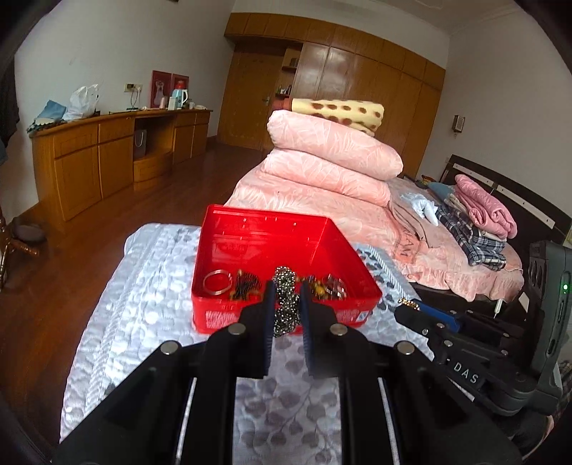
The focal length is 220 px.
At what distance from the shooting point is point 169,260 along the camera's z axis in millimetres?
331

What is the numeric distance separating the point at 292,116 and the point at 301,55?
273.8 centimetres

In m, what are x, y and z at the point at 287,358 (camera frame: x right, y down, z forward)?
(0.000, 0.152, 0.241)

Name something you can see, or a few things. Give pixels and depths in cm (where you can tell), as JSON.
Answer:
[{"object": "wooden wardrobe wall", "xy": [358, 93], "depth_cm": 270.5}, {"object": "dark wooden floor", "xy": [89, 229]}]

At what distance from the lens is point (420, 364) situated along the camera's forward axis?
0.178 feet

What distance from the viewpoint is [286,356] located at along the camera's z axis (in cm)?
24.3

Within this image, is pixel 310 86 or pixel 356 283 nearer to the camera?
pixel 356 283

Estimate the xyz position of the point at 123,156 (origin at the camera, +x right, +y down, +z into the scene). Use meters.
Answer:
(-1.260, -0.600, 1.262)

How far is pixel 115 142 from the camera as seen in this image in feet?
3.68

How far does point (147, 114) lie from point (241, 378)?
1.95 meters

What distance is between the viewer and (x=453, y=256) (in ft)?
2.74

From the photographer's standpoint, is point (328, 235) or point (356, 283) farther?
point (328, 235)

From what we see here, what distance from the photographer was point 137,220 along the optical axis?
1194 mm

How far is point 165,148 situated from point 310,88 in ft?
7.37

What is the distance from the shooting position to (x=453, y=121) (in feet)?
6.71

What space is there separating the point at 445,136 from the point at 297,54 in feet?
8.63

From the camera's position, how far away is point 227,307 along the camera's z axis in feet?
0.71

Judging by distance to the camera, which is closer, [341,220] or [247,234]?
[247,234]
